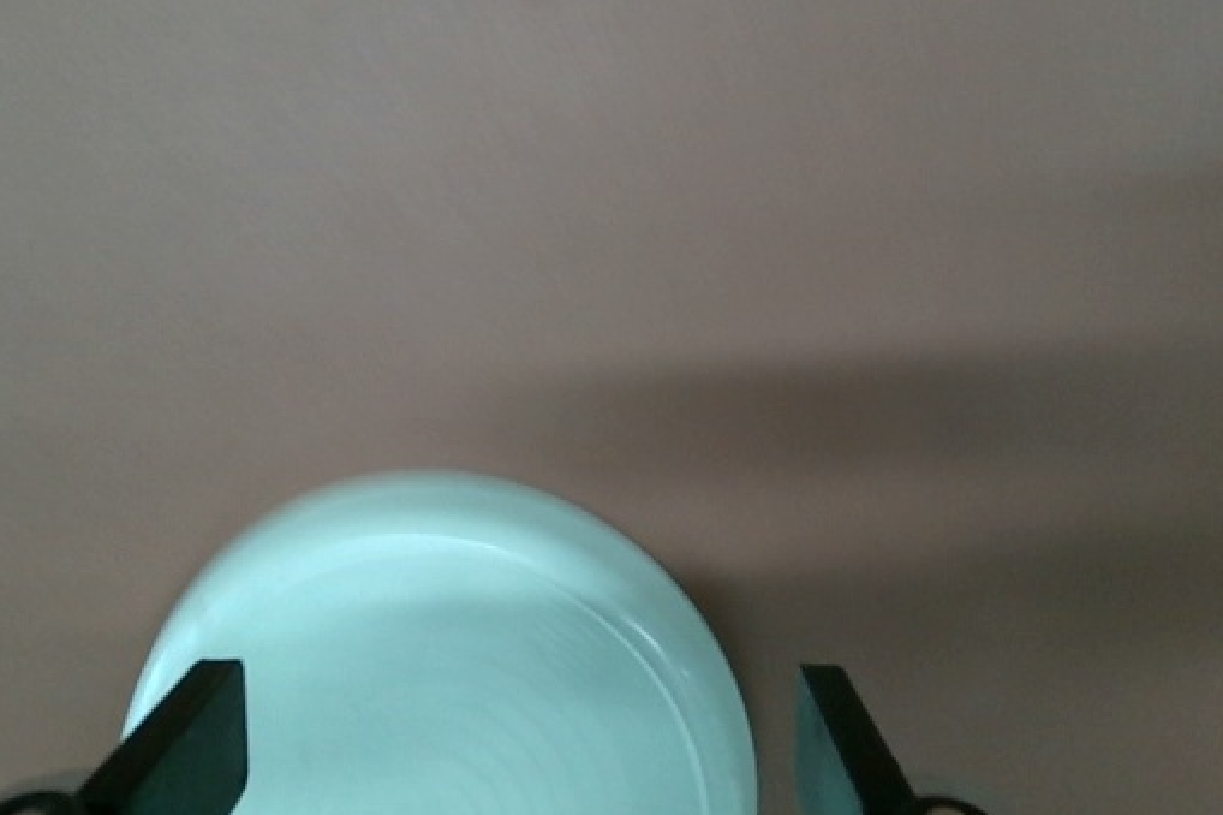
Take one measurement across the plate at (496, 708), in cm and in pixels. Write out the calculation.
True size ≈ 15.6 cm
Edges: (138, 686), (736, 686)
Size in the image = 736 - 138 = 598 px
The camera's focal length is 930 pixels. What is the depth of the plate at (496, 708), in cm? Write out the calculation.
Depth = focal length * true size / size in the image = 930 * 15.6 / 598 = 24.3 cm
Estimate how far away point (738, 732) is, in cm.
24.0
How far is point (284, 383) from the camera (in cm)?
26.2
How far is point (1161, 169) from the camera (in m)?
0.25
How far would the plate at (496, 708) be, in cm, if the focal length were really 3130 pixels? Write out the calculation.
Depth = focal length * true size / size in the image = 3130 * 15.6 / 598 = 81.7 cm
